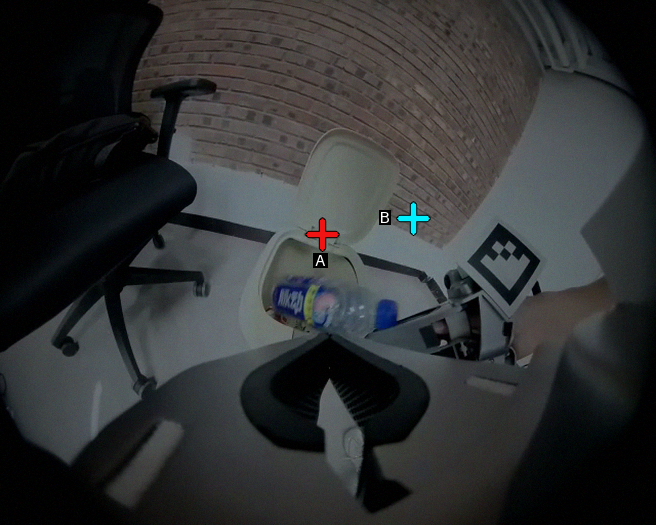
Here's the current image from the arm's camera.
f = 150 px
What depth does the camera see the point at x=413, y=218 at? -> Around 97.7 cm
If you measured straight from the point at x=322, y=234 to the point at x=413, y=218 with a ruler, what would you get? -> Around 90.5 cm
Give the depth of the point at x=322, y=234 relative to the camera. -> Around 35.7 cm
